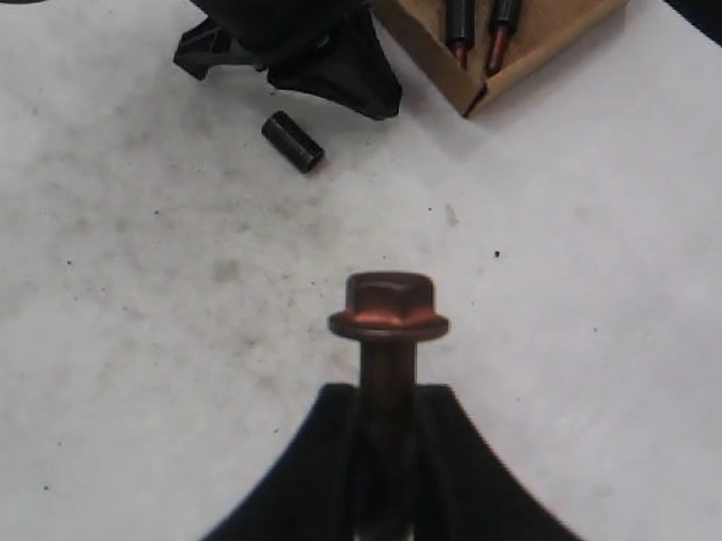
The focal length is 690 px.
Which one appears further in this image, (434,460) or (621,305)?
(621,305)

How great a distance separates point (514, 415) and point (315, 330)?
11.8 centimetres

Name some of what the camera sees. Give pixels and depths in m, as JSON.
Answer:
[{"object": "bolt", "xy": [389, 314], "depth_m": 0.107}]

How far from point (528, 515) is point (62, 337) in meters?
0.327

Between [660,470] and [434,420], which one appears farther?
[660,470]

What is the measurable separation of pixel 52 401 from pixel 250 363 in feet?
0.315

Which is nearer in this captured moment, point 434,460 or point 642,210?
point 434,460

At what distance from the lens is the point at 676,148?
43.1 centimetres

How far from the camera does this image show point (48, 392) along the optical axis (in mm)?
351

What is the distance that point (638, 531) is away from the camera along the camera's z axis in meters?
0.367

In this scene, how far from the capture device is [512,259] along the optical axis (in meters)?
0.399

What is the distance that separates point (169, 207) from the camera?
15.03 inches

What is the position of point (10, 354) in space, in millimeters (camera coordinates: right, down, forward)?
(-173, 41, 353)

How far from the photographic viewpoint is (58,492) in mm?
340

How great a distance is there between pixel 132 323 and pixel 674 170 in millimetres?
334

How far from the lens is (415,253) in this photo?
392 millimetres

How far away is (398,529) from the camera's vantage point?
0.111 meters

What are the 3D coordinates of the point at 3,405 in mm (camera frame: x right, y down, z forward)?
(-173, 65, 347)
